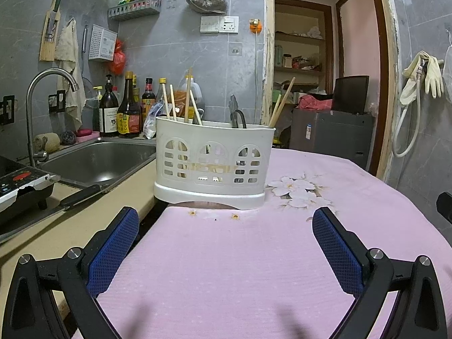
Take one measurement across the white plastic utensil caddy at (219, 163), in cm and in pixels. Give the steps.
Real size ≈ 17.5 cm
Opposite edges: (156, 158), (267, 168)
Apparent size = √((267 - 156)² + (168 - 158)²) = 111 px
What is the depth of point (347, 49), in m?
1.553
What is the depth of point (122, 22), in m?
0.841
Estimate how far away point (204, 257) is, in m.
0.206
